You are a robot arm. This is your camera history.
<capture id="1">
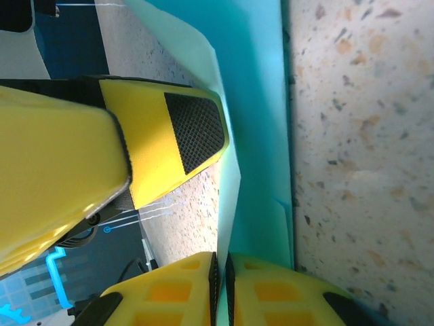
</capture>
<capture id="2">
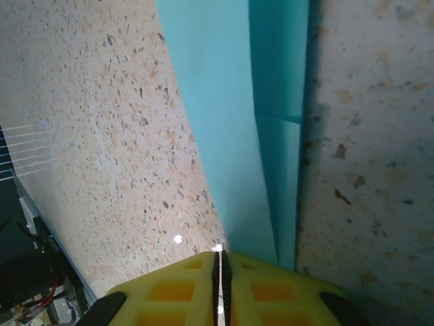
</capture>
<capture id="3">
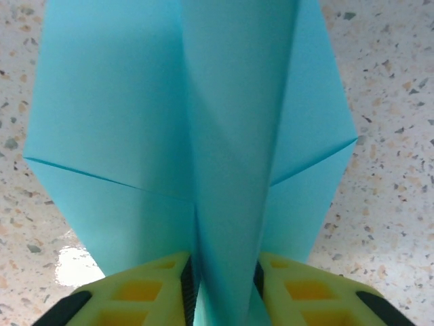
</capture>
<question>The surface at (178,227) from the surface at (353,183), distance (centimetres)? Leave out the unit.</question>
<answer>6.2</answer>
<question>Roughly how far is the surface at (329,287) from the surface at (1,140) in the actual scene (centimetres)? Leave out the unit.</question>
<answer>10.2</answer>
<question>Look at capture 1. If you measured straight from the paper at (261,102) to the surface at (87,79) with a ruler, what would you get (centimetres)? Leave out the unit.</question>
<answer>7.8</answer>
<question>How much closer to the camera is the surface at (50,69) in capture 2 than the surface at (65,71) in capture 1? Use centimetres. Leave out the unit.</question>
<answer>41.3</answer>
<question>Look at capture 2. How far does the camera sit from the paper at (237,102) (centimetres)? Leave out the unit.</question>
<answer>6.7</answer>
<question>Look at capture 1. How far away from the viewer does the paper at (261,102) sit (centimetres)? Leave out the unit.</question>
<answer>7.3</answer>
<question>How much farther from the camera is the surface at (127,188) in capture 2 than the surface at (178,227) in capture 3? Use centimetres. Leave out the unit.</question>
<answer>5.5</answer>
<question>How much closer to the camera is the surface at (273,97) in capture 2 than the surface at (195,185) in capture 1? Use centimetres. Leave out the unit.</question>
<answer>9.7</answer>
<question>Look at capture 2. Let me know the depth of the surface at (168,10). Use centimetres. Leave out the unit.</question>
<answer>7.8</answer>
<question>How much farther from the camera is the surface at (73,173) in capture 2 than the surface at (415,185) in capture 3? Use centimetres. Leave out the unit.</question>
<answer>12.1</answer>
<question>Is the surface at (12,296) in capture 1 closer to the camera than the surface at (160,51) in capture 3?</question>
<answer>No.</answer>
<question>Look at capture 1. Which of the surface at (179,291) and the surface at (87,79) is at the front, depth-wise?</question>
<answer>surface at (179,291)</answer>
